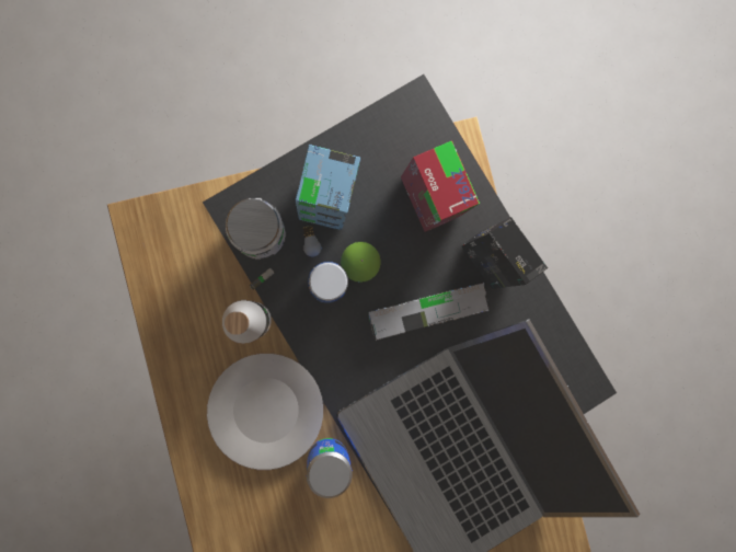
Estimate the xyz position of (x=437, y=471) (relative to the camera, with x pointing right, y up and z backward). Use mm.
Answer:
(112, -313, -1150)

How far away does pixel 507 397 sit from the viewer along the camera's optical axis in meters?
1.099

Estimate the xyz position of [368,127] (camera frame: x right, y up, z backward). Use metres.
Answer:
(0.001, 0.244, -1.182)

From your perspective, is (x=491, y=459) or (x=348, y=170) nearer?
(x=348, y=170)

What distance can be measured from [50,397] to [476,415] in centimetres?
117.9

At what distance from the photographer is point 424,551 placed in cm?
114.4

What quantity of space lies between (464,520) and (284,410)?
340 millimetres

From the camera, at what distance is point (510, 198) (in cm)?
192.6

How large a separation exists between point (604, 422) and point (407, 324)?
101.6cm

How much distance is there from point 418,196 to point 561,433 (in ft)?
1.346

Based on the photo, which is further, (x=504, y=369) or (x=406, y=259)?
(x=406, y=259)

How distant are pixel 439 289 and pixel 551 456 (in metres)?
0.311

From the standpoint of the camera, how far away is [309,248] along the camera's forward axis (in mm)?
1138

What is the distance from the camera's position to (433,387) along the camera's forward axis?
3.796 ft

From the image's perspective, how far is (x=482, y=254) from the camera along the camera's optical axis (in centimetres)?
109.6

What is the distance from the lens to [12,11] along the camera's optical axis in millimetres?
1855

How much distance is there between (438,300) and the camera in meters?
1.140

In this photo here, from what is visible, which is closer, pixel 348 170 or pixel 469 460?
pixel 348 170

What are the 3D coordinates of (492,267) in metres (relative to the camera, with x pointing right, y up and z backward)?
(0.190, 0.013, -1.094)

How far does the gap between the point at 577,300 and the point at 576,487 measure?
928mm

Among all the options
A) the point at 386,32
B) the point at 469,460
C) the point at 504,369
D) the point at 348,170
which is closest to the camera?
the point at 348,170

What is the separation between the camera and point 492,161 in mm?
1927

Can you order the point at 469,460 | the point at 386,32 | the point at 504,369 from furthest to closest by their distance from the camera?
the point at 386,32
the point at 469,460
the point at 504,369
